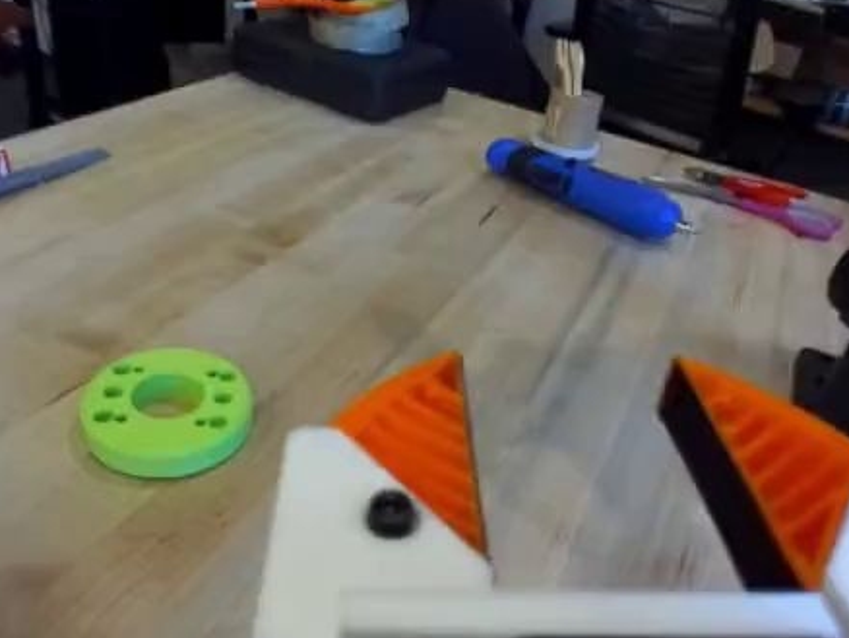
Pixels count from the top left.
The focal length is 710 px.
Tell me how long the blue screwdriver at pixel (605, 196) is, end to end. 20.7 cm
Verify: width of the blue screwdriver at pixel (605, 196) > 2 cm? yes
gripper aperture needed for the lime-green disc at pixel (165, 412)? 8.6 cm
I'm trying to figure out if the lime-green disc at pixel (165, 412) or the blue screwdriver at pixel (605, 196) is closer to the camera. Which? the lime-green disc
